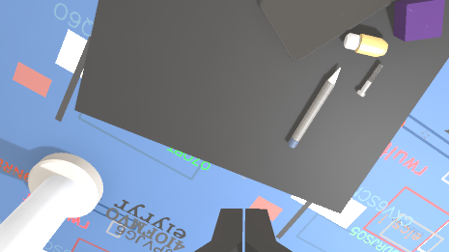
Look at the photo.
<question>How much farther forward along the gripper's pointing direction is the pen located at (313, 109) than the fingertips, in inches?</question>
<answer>11 inches</answer>
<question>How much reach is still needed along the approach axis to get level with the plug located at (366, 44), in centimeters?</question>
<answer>27 centimeters</answer>
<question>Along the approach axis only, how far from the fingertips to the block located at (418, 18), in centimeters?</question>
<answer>25 centimeters</answer>
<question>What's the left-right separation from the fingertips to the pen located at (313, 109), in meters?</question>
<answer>right 0.08 meters</answer>
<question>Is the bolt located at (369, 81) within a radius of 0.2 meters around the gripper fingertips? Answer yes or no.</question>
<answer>no</answer>
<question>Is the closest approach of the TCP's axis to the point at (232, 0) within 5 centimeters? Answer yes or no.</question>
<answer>no</answer>
